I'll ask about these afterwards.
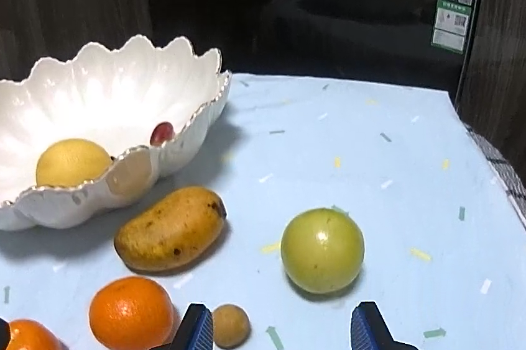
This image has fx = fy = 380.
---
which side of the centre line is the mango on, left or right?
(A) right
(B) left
(B)
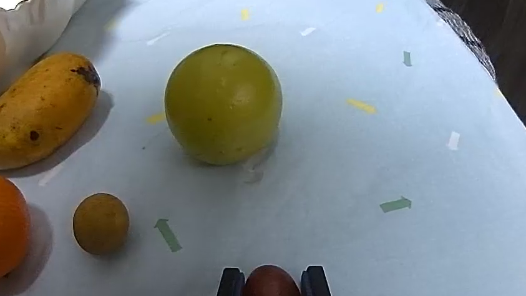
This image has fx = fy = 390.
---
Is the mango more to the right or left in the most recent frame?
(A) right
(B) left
(B)
